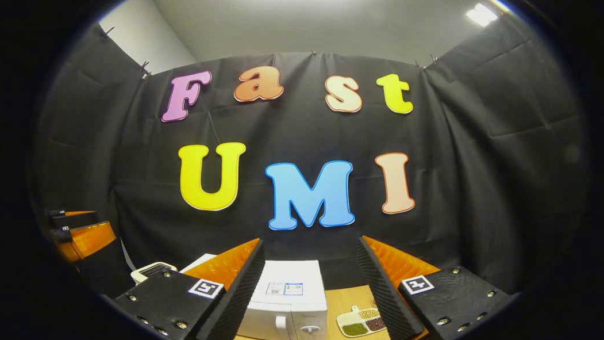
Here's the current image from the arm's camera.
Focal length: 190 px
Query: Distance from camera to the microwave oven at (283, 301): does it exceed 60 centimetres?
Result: no
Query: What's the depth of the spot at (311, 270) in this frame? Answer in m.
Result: Estimated at 0.478 metres.
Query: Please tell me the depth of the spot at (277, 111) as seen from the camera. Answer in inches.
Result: Depth: 29.5 inches.
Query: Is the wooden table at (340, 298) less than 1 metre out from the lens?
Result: yes
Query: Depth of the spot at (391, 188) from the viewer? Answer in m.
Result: Looks like 0.725 metres.
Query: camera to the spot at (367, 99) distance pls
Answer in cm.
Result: Looks like 79.7 centimetres.
